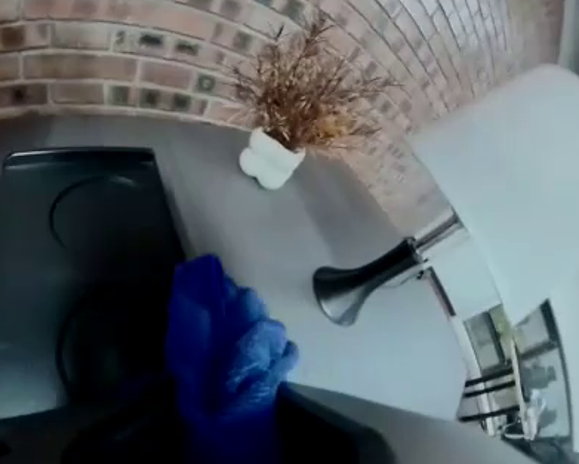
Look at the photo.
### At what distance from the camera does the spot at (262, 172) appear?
390 millimeters

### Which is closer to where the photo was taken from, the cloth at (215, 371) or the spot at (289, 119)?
The cloth at (215, 371)

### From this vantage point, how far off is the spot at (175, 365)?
72 millimeters

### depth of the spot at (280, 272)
307 millimeters

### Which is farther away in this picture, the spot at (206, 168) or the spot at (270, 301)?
The spot at (206, 168)

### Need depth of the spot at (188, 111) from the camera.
507 millimeters

